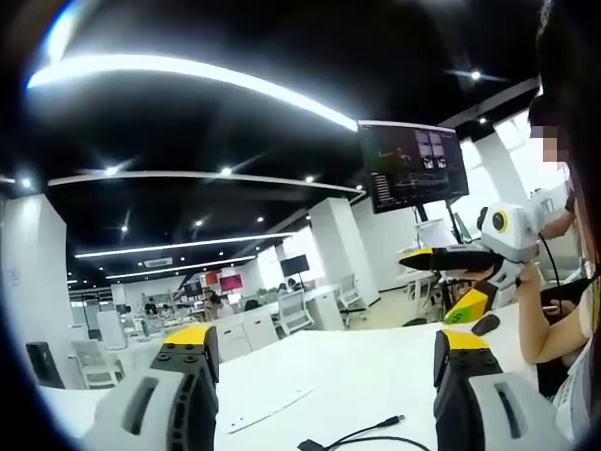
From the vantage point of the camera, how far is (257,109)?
2162mm

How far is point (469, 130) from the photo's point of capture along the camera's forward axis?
119.29 inches

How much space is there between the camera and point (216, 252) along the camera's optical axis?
6006 mm

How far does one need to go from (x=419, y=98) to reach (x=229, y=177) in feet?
9.76

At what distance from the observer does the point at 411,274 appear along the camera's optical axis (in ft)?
6.45

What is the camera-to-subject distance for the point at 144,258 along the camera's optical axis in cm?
486.8

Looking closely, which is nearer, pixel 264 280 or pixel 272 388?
pixel 272 388

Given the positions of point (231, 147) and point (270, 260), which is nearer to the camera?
point (231, 147)

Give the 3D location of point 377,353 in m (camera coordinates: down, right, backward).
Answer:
(0.428, 0.247, -0.577)

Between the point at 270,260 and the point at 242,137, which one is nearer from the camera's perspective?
the point at 242,137

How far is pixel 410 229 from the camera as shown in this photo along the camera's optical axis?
14.033 ft

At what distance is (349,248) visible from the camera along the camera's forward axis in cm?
427.9

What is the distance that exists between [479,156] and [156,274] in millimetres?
9242

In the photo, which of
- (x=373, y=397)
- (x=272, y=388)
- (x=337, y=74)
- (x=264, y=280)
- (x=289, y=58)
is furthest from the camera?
(x=264, y=280)

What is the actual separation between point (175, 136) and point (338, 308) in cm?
343.4

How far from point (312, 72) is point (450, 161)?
68.46 inches

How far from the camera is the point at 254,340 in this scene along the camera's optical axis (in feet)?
7.23

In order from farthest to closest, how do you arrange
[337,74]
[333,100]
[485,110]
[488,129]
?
[488,129], [485,110], [333,100], [337,74]

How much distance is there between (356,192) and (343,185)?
0.72 metres

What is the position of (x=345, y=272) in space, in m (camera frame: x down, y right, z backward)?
(0.963, 0.913, -4.184)

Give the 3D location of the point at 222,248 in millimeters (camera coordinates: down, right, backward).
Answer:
(658, -2297, -5891)

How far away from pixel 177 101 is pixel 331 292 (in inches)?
131.03

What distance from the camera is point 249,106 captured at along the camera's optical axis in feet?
6.84
